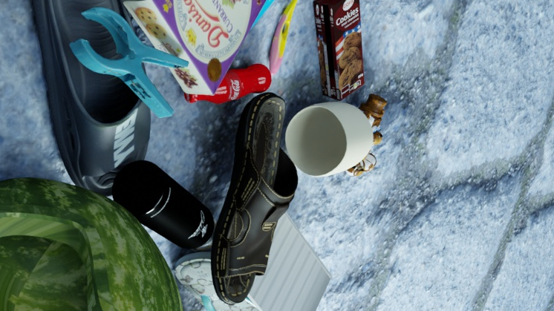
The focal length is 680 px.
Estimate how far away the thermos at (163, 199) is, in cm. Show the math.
Edges: (119, 170), (208, 243)
True span parallel to the image plane ≈ 13.6 cm
Apparent span = √((208 - 119)² + (243 - 170)²) = 115 px
Depth = focal length × true span / apparent span = 680 × 13.6 / 115 = 80.4 cm
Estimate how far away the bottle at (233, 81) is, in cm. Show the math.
Edges: (184, 98), (270, 73)
True span parallel to the image plane ≈ 10.7 cm
Apparent span = √((270 - 184)² + (98 - 73)²) = 90 px
Depth = focal length × true span / apparent span = 680 × 10.7 / 90 = 80.8 cm
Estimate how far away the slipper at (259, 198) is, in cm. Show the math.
Edges: (280, 96), (231, 304)
True span parallel to the image plane ≈ 26.4 cm
Apparent span = √((280 - 231)² + (304 - 96)²) = 214 px
Depth = focal length × true span / apparent span = 680 × 26.4 / 214 = 83.9 cm
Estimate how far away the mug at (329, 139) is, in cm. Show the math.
Edges: (284, 139), (373, 139)
True span parallel to the image plane ≈ 12.4 cm
Apparent span = 373 - 284 = 89 px
Depth = focal length × true span / apparent span = 680 × 12.4 / 89 = 94.7 cm
